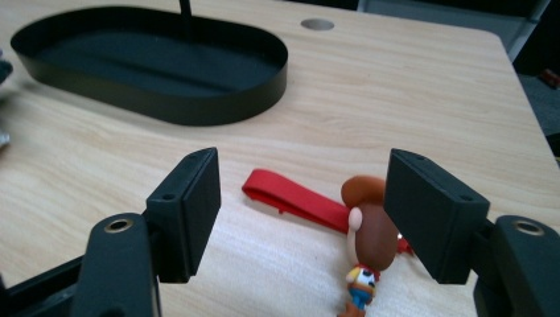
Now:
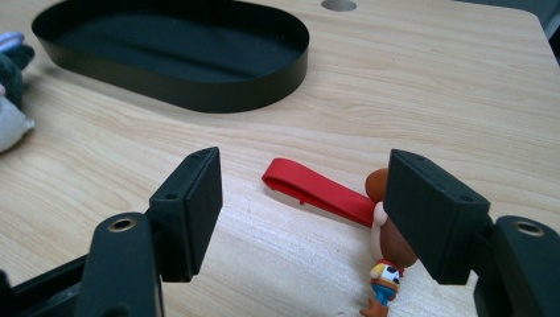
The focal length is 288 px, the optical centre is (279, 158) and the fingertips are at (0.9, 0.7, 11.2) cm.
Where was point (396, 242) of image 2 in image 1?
[371, 246]
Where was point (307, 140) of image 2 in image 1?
[286, 152]
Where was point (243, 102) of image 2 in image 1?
[224, 115]
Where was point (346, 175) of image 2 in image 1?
[324, 184]
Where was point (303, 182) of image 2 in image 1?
[282, 192]
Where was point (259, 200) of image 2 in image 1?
[239, 210]
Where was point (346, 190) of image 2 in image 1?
[324, 199]
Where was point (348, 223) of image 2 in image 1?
[325, 231]
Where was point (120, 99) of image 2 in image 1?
[101, 114]
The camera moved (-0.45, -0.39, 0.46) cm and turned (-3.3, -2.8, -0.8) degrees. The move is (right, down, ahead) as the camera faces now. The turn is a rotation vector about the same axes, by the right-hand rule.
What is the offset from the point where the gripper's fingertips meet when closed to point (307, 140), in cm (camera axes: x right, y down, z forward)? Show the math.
In image 1: (286, 152)
Lens distortion: small
Without the rotation = (286, 152) rotated by (3.3, 2.8, 0.8) degrees = (300, 136)
Shift in x = 300 - 307 = -7 px, too small to triangulate
Depth by eye ~ 21.5 cm
Right of the camera = (x - centre x) * depth / focal length = (307 - 279) * 21.5 / 288 = 2.1 cm
Down from the camera = (y - centre y) * depth / focal length = (140 - 158) * 21.5 / 288 = -1.3 cm
Offset = (right, down, depth) - fingertips = (2.1, -1.3, 21.5) - (0.9, 0.7, 11.2) = (1.2, -2.0, 10.3) cm
Between the fingers? no
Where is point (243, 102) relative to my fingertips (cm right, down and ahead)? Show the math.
In image 1: (224, 115)
Lens distortion: small
Without the rotation = (224, 115) rotated by (3.3, 2.8, 0.8) degrees = (239, 98)
Shift in x = 239 - 243 = -4 px, too small to triangulate
Depth by eye ~ 23.0 cm
Right of the camera = (x - centre x) * depth / focal length = (243 - 279) * 23.0 / 288 = -2.9 cm
Down from the camera = (y - centre y) * depth / focal length = (102 - 158) * 23.0 / 288 = -4.5 cm
Offset = (right, down, depth) - fingertips = (-2.9, -4.5, 23.0) - (0.9, 0.7, 11.2) = (-3.8, -5.2, 11.8) cm
Between the fingers? no
